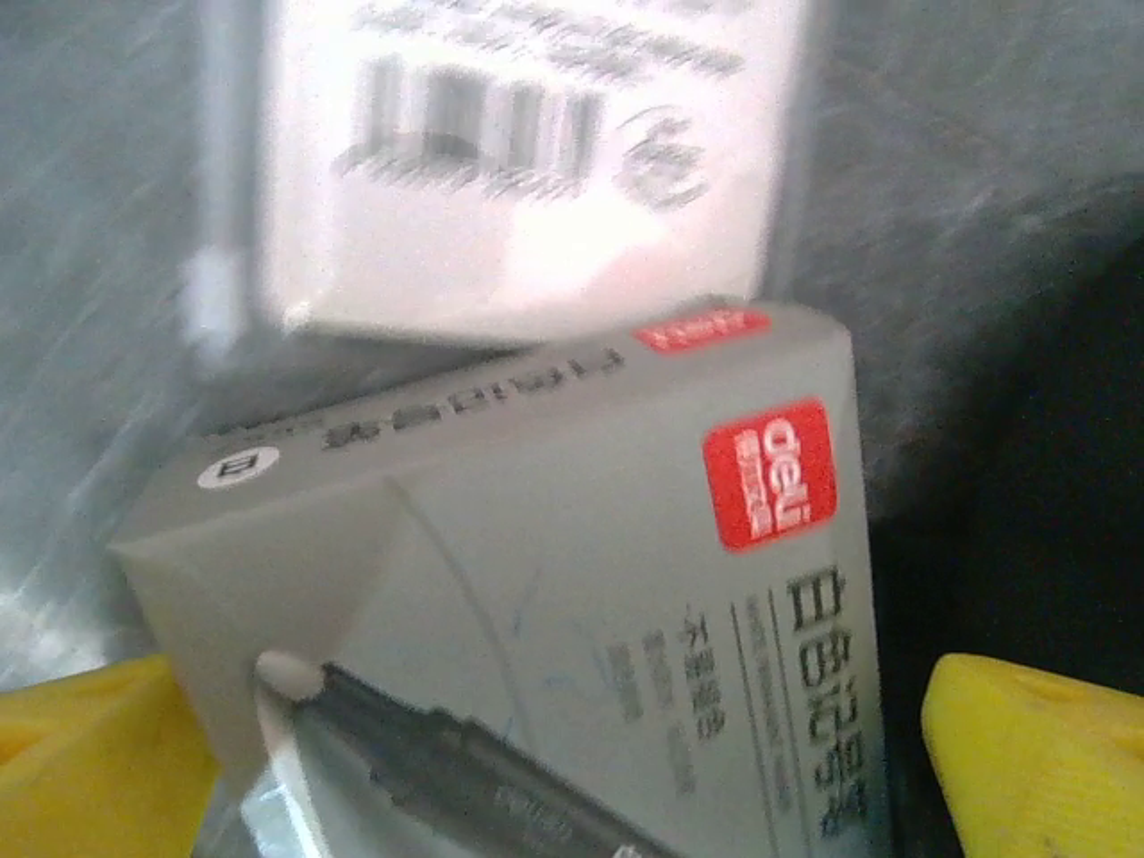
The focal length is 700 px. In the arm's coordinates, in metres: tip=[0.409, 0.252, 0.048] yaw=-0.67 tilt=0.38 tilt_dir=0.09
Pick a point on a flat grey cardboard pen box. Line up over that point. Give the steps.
Flat grey cardboard pen box: pixel (537, 590)
Going straight down, the gripper lands at: (582, 686)
Offset right in the image ≈ -0.008 m
Offset up in the image ≈ 0.020 m
Image right, in the arm's axes = (cos(yaw), sin(yaw)) = (cos(-0.67), sin(-0.67)) = (0.784, -0.621)
Image up, in the arm's axes = (-sin(yaw), cos(yaw)) = (0.621, 0.784)
Move = offset right × image right + offset up × image up = -0.008 × (0.784, -0.621) + 0.020 × (0.621, 0.784) = (0.006, 0.021) m
Goal = tip + move = (0.409, 0.252) + (0.006, 0.021) = (0.415, 0.273) m
Length of the move = √(0.006² + 0.021²) = 0.022 m
Already lined up (within 0.02 m)? 0.022 ≥ 0.02, so no
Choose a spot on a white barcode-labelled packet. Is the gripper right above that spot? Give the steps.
White barcode-labelled packet: pixel (519, 161)
Going straight down, the gripper lands at: (582, 686)
Offset right in the image ≈ -0.003 m
Offset up in the image ≈ 0.070 m
Image right, in the arm's axes = (cos(yaw), sin(yaw)) = (cos(-0.67), sin(-0.67)) = (0.784, -0.621)
Image up, in the arm's axes = (-sin(yaw), cos(yaw)) = (0.621, 0.784)
Move = offset right × image right + offset up × image up = -0.003 × (0.784, -0.621) + 0.070 × (0.621, 0.784) = (0.041, 0.057) m
Goal = tip + move = (0.409, 0.252) + (0.041, 0.057) = (0.450, 0.309) m
Length of the move = √(0.041² + 0.057²) = 0.070 m
Lined up (within 0.02 m)? 0.070 ≥ 0.02, so no
